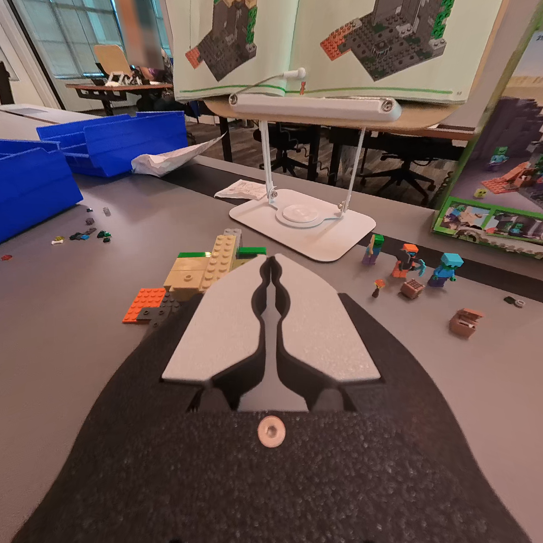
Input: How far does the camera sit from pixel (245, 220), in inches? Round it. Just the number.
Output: 16
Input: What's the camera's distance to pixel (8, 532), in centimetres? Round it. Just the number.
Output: 13
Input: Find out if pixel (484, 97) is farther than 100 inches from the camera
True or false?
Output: false
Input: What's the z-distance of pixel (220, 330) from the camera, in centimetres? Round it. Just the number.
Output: 8
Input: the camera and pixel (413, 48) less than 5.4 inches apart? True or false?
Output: false
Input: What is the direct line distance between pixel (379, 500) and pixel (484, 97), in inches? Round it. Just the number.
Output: 69
